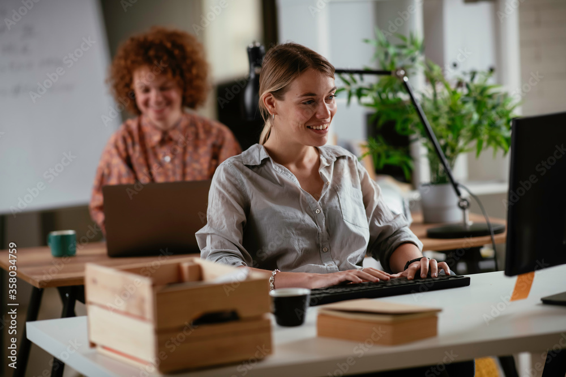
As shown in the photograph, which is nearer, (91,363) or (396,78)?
(91,363)

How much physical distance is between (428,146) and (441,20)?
4.77ft

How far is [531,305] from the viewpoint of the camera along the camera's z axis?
3.85 feet

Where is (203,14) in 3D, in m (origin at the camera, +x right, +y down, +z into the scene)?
(-0.47, -1.03, 3.55)

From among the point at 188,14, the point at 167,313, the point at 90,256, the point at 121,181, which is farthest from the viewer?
the point at 188,14

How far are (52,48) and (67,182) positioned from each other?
0.70m

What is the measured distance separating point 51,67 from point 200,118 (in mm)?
829

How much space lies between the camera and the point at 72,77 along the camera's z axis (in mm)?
3182

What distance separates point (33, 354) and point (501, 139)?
251 cm

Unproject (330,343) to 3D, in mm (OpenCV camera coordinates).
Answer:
(77, 254, 976)

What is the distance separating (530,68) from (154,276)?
3.51 m

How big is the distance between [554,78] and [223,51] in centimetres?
214

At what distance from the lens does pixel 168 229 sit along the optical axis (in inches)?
82.0

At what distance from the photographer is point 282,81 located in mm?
1694

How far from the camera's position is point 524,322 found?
1.05 metres

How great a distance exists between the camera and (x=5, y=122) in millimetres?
3004

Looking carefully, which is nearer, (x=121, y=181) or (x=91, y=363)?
(x=91, y=363)

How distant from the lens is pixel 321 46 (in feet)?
11.6

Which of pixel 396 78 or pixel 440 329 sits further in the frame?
pixel 396 78

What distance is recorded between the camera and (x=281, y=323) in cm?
110

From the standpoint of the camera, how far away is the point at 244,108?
89.0 inches

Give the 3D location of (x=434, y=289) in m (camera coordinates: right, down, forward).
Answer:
(0.34, 0.22, 1.32)

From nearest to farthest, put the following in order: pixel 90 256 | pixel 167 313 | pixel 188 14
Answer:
1. pixel 167 313
2. pixel 90 256
3. pixel 188 14
